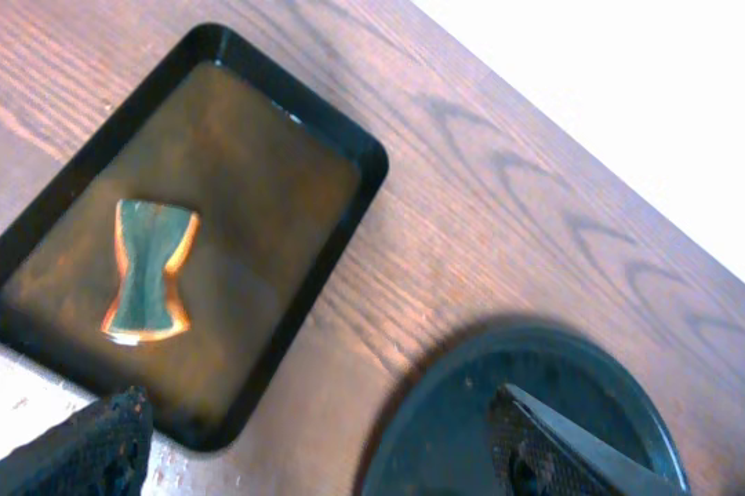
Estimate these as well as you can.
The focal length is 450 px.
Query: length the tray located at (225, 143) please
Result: 27.4 cm end to end.
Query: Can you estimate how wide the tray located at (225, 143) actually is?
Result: It's about 19.4 cm across.
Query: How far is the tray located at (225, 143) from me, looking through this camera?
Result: Close to 36.2 cm.
